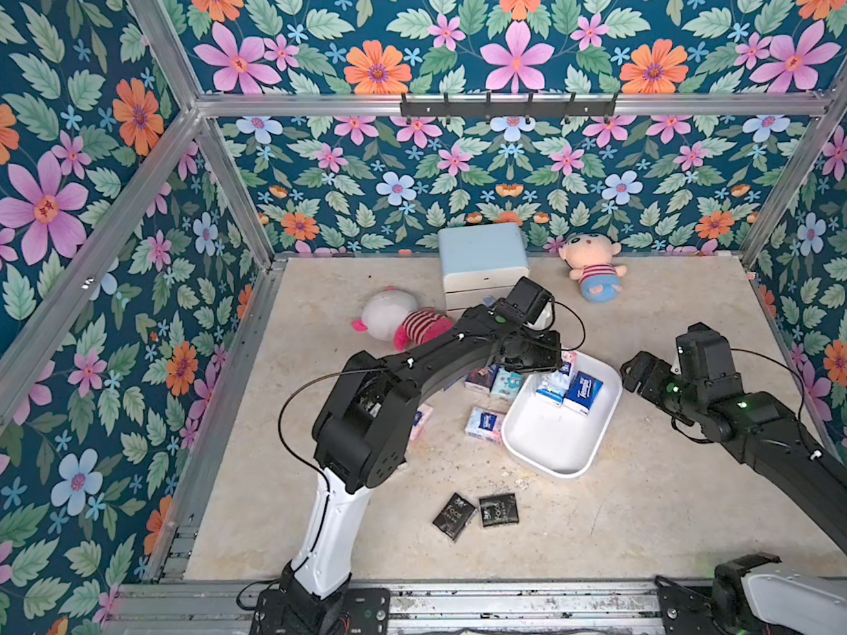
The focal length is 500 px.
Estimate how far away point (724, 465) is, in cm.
90.3
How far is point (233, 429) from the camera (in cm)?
95.1
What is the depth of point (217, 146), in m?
1.010
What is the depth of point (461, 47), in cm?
88.4
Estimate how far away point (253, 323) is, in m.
1.148
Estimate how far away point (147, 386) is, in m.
0.863
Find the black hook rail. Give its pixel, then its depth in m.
(446, 109), 0.939 m
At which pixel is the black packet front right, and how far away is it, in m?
(496, 509), 0.833 m
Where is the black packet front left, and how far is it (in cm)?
(456, 511), 83.0 cm
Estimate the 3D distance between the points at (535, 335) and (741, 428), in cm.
34.3
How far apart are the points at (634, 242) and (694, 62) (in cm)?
44.0
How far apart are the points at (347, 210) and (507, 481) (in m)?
0.692
